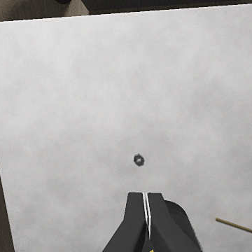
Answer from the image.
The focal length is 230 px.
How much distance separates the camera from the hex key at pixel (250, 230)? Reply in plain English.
Measured from the camera, the hex key at pixel (250, 230) is 27.0 cm away.
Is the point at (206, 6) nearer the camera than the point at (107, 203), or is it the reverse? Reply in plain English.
In this photo, of the point at (206, 6) and the point at (107, 203), the one closer to the camera is the point at (107, 203).
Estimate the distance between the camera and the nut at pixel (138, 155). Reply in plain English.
From where the picture was taken, the nut at pixel (138, 155) is about 25.1 cm away.
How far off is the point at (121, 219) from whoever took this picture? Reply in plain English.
The depth of the point at (121, 219) is 27.4 cm.
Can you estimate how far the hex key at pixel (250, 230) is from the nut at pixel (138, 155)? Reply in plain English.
Taking depth into account, the nut at pixel (138, 155) and the hex key at pixel (250, 230) are 15.9 cm apart.
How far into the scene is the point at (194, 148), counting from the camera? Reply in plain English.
In camera coordinates, the point at (194, 148) has a depth of 25.3 cm.
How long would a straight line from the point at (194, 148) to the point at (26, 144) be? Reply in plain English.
A string stretched from the point at (194, 148) to the point at (26, 144) would measure 18.3 cm.
